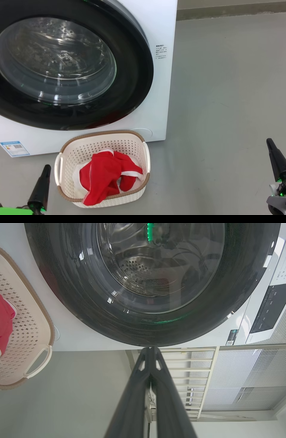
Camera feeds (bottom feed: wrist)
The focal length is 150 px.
longest extent of the control panel located at x=269, y=309: 5.2 in.
depth of the door located at x=79, y=300: 14.7 in.
the basket located at x=34, y=321 depth (from camera): 16.9 in.
